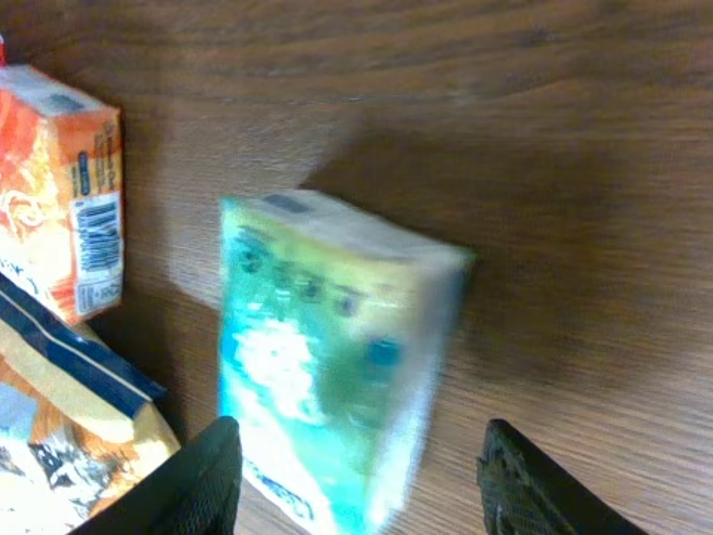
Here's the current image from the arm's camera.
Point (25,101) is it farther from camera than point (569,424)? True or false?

true

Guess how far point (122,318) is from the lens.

198 millimetres

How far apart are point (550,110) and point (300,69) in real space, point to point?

59 millimetres

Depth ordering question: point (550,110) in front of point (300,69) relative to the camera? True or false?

true

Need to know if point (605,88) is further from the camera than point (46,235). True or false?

false

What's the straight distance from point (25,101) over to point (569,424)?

169 millimetres

